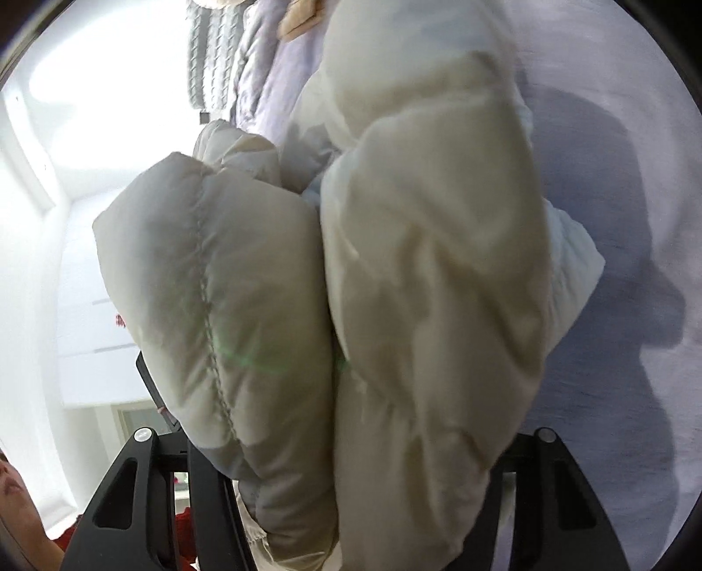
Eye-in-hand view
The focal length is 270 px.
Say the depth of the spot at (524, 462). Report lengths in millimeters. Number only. 63
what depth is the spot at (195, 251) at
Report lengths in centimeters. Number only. 6.2
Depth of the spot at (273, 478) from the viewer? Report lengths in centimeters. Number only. 6.6
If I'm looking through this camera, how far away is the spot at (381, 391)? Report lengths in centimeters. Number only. 6.5
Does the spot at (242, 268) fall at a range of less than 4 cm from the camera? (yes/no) No
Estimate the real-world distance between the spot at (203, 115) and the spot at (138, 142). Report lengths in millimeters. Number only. 619
